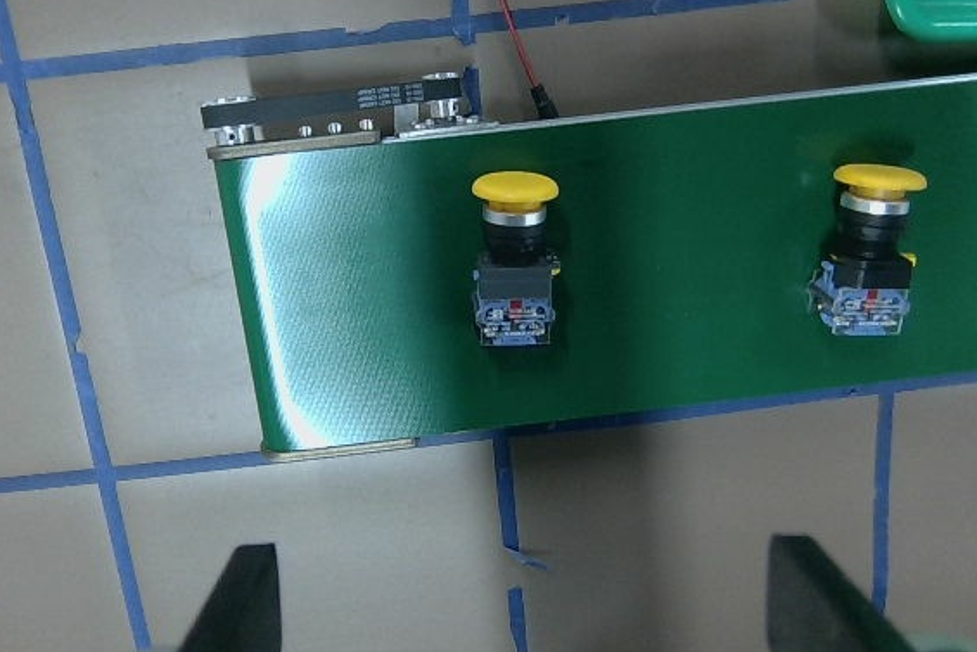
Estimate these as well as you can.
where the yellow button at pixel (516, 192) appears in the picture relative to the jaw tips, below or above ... above
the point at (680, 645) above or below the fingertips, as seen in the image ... below
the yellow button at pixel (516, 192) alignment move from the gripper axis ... 1 in right, 3 in up
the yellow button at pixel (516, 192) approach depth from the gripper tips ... 8 in
